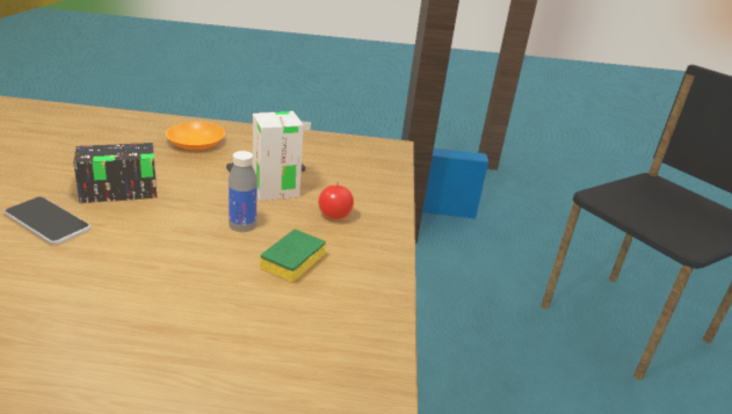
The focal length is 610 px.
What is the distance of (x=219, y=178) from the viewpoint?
1147 mm

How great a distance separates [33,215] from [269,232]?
1.274ft

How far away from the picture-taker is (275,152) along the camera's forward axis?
104.8 cm

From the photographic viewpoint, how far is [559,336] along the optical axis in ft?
6.911

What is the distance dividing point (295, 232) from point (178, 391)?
33.9 cm

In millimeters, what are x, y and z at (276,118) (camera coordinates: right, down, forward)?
(-157, -155, 1054)

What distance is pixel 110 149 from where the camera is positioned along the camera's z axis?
1029mm

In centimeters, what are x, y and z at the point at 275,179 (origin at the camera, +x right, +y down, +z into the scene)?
(-16.2, -5.0, 107.5)

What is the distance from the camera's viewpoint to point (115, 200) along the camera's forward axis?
1.032 m

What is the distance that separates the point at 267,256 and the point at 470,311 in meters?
1.409

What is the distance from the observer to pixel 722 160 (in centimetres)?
201.5

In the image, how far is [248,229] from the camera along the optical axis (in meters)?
0.992

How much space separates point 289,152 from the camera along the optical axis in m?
1.059

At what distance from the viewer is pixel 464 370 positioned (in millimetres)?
1912

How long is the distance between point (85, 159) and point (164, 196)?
148mm

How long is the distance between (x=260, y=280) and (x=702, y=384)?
66.60 inches

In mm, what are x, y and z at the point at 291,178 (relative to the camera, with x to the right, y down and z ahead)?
(-135, -52, 1086)

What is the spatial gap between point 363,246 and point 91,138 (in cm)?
66.1
